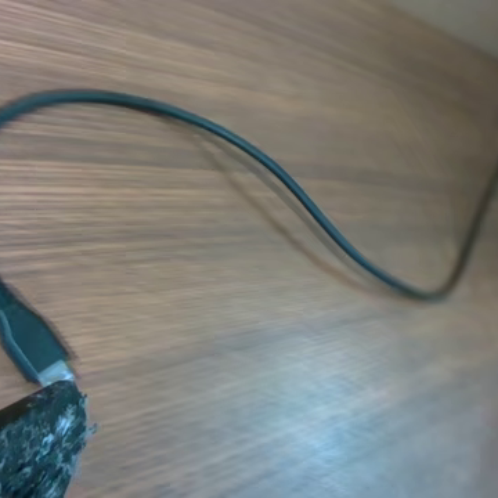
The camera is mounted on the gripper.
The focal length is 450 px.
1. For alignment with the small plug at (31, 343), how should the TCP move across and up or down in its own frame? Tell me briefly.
Shift 99 mm to the left and 31 mm down.
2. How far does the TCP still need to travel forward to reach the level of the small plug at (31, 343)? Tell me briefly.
60 mm ahead.
